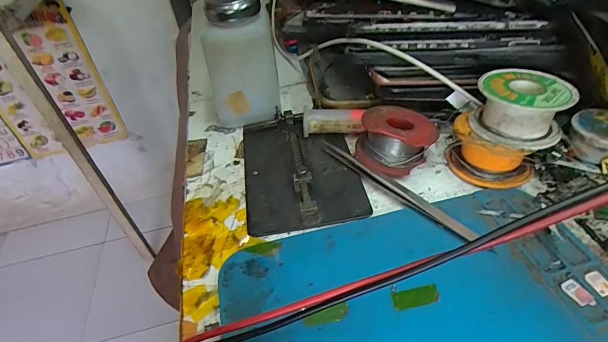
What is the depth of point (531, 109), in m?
0.218
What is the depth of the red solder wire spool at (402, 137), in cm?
26.3
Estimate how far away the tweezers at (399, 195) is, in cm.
24.9
